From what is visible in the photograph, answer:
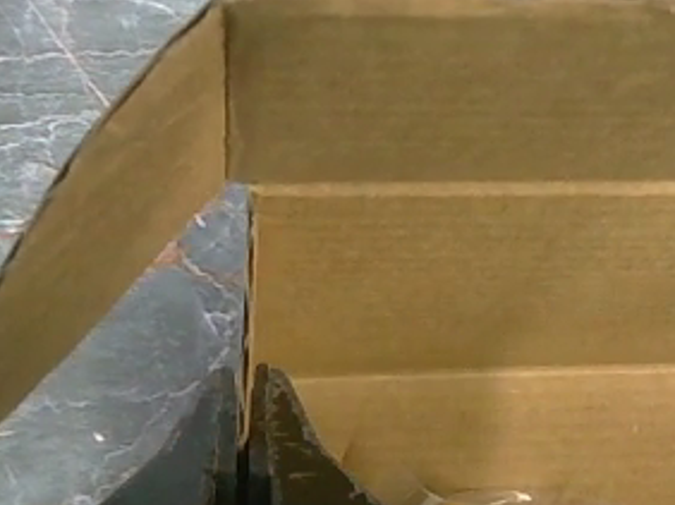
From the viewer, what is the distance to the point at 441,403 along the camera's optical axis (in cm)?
19.3

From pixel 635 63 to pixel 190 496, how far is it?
0.065 m

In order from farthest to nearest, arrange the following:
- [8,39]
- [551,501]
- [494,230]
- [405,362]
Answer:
[8,39]
[551,501]
[405,362]
[494,230]

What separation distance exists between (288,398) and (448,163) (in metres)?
0.042

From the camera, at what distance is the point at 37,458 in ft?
0.664

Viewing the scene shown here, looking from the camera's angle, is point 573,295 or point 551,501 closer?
point 573,295

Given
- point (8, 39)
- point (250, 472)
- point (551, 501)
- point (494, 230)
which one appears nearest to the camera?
point (250, 472)

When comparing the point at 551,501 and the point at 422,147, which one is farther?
the point at 551,501

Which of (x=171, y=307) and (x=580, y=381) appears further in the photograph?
(x=171, y=307)

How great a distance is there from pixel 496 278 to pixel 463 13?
2.46 inches

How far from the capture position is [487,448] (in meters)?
0.201

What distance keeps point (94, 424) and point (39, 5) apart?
10.7cm

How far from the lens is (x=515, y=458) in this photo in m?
0.203

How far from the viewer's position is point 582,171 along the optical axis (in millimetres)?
121

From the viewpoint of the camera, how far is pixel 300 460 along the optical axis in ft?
0.348

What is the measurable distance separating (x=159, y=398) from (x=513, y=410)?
0.079m

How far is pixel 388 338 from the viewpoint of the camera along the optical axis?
0.555 feet

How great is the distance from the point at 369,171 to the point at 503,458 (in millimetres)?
107

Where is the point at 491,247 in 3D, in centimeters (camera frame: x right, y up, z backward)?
(2.2, 0.1, -13.9)

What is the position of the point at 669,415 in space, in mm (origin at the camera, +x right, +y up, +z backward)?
(69, -34, -202)

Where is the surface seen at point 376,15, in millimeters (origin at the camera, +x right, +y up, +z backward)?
(4, 23, -94)

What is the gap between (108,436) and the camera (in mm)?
208

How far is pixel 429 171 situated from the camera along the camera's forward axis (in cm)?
11.8
